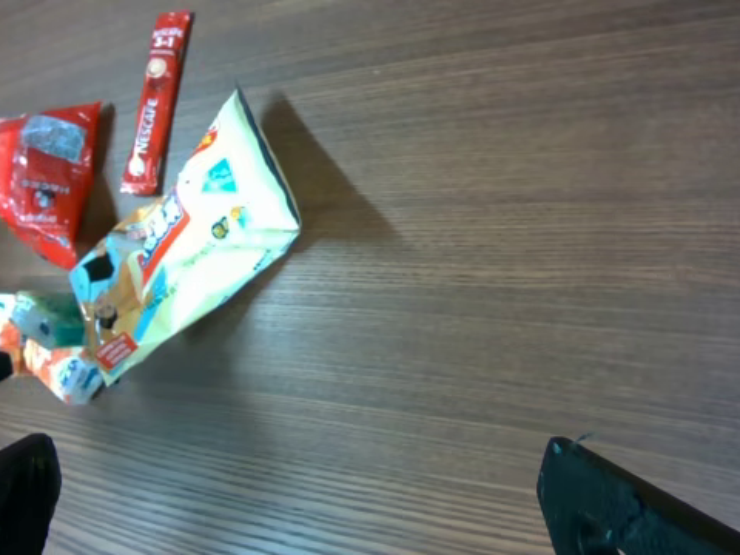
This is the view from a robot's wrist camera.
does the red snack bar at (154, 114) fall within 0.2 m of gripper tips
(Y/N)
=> N
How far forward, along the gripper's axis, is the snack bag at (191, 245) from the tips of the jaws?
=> 24.4 cm forward.
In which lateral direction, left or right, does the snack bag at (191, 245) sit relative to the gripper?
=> Confirmed: left.
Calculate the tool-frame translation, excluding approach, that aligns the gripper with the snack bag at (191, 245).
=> Move 7.4 cm left and 5.0 cm down.
